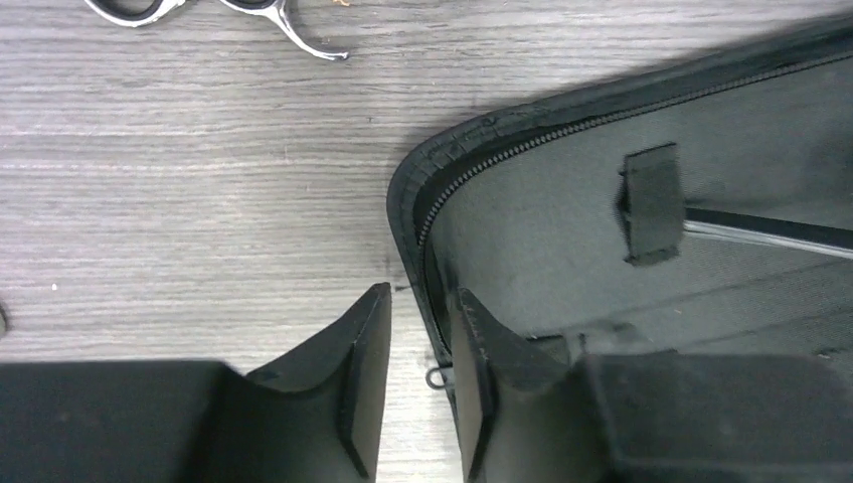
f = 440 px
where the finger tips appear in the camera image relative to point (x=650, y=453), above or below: above
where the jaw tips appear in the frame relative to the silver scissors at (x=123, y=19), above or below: below
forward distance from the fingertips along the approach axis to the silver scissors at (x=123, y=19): 3.3 cm
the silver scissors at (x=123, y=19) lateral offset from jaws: left 7.5 cm
